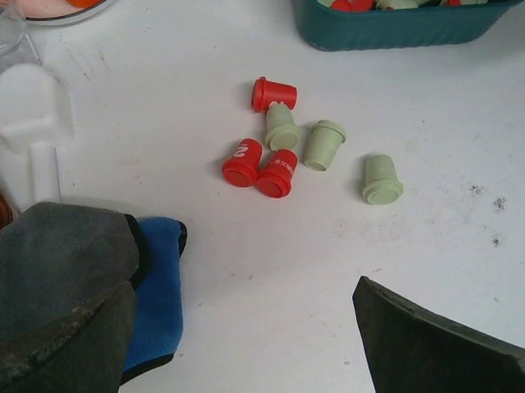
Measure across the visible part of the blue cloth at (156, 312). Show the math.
Actual size ≈ 13.3 cm
Edge pixels: (150, 368), (167, 219)
Apparent size = √((167 - 150)² + (368 - 219)²) = 150 px
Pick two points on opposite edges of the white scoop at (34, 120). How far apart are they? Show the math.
Actual size ≈ 13.8 cm
Edge pixels: (34, 64), (34, 196)
Apparent size = 196 - 64 = 132 px
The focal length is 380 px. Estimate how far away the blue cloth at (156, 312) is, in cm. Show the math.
Depth = focal length × actual size / apparent size = 380 × 13.3 / 150 = 33.7 cm
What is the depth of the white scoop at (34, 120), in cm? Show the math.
Depth = focal length × actual size / apparent size = 380 × 13.8 / 132 = 39.7 cm
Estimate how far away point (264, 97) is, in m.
0.387
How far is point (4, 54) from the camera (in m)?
0.383
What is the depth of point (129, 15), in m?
0.456
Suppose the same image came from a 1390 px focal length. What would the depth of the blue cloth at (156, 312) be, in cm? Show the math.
Depth = focal length × actual size / apparent size = 1390 × 13.3 / 150 = 123.2 cm
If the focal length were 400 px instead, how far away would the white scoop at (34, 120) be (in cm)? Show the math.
Depth = focal length × actual size / apparent size = 400 × 13.8 / 132 = 41.8 cm
